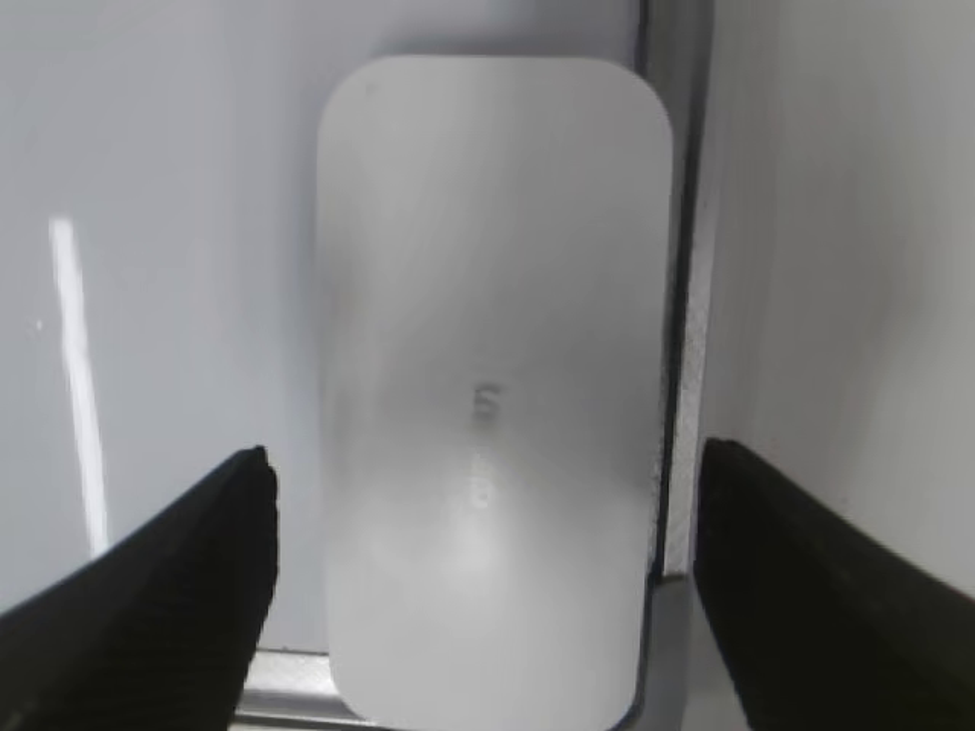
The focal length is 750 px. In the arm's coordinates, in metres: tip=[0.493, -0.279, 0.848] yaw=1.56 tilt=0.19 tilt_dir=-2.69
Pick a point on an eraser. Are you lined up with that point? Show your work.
Eraser: at (491, 383)
Spot straight below the gripper: (491, 442)
Offset right in the picture: about 0.000 m
Offset up in the picture: about 0.011 m
Picture right, in the arm's axes = (cos(yaw), sin(yaw)) = (cos(1.56), sin(1.56)) = (0.011, 1.000)
Picture up, in the arm's axes = (-sin(yaw), cos(yaw)) = (-1.000, 0.011)
Move = offset right * picture right + offset up * picture up = 0.000 * (0.011, 1.000) + 0.011 * (-1.000, 0.011) = (-0.011, 0.000) m
Goal = tip + move = (0.493, -0.279) + (-0.011, 0.000) = (0.482, -0.279) m
Distance to move = sqrt((-0.011)^2 + 0.000^2) = 0.011 m
Lined up (within 0.02 m)? 0.011 < 0.02, so yes
